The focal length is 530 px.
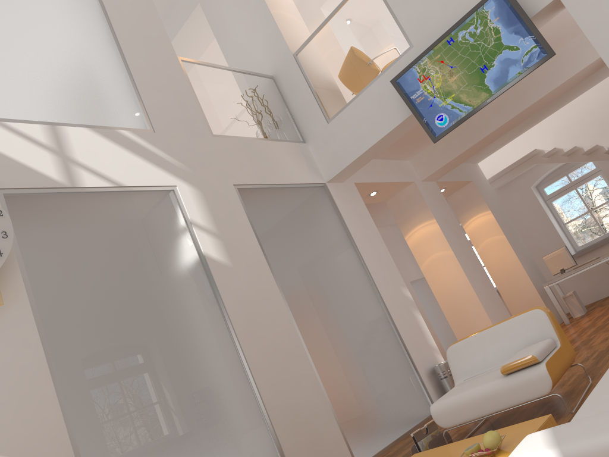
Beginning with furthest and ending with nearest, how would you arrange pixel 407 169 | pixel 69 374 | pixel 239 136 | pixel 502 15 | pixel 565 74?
pixel 407 169 → pixel 565 74 → pixel 239 136 → pixel 502 15 → pixel 69 374

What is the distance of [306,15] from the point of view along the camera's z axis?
9.51 meters

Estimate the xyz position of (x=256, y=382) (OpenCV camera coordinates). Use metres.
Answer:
(-0.40, 1.29, 4.43)

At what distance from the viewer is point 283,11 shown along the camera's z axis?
7297 millimetres

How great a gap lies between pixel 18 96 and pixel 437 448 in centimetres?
415

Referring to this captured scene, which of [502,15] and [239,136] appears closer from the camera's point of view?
[502,15]

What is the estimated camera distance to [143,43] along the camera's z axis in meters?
5.66

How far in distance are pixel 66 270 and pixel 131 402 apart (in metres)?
1.06

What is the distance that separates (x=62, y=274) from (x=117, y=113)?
70.6 inches

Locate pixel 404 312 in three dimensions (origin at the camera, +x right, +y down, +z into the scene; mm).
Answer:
(1200, 1014, 6356)

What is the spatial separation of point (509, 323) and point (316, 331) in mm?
1871

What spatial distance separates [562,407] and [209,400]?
255 centimetres

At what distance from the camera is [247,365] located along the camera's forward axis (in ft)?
14.7

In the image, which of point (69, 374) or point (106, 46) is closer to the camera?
point (69, 374)

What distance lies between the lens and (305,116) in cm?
678

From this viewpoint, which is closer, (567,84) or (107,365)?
(107,365)

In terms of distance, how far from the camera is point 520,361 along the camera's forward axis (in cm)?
349

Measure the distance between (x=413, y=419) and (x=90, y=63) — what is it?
15.8 ft

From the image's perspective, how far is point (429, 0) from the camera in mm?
5552

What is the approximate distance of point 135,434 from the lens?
3589 millimetres

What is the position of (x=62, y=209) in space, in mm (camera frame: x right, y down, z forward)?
(-1868, -144, 4066)

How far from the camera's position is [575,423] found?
60.0 inches

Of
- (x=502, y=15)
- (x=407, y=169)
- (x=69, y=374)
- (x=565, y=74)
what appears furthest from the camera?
(x=407, y=169)
